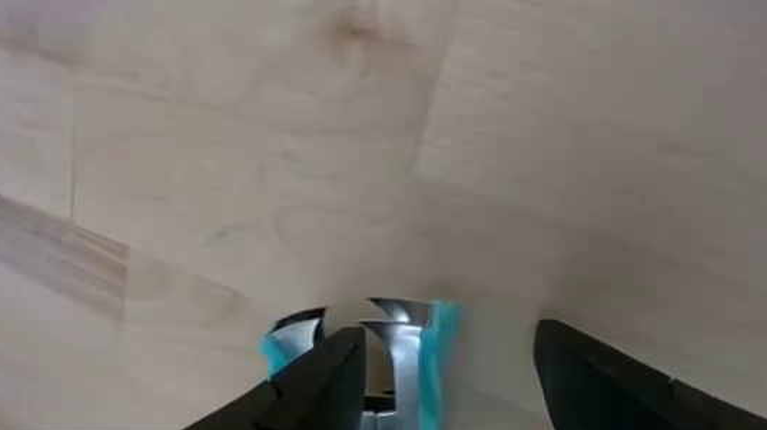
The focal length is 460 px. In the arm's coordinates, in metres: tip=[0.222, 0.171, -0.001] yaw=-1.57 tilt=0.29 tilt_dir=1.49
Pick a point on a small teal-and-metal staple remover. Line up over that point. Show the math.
Small teal-and-metal staple remover: at (402, 375)
Going straight down, the gripper lands at: (448, 335)
Offset right in the image ≈ -0.009 m
Offset up in the image ≈ -0.008 m
Image right, in the arm's axes = (cos(yaw), sin(yaw)) = (cos(-1.57), sin(-1.57)) = (0.001, -1.000)
Image up, in the arm's axes = (-sin(yaw), cos(yaw)) = (1.000, 0.001)
Move = offset right × image right + offset up × image up = -0.009 × (0.001, -1.000) + (-0.008) × (1.000, 0.001) = (-0.008, 0.009) m
Goal = tip + move = (0.222, 0.171) + (-0.008, 0.009) = (0.214, 0.180) m
Length of the move = √((-0.008)² + 0.009²) = 0.012 m
Lined up before moving (within 0.02 m)? 0.012 < 0.02, so yes
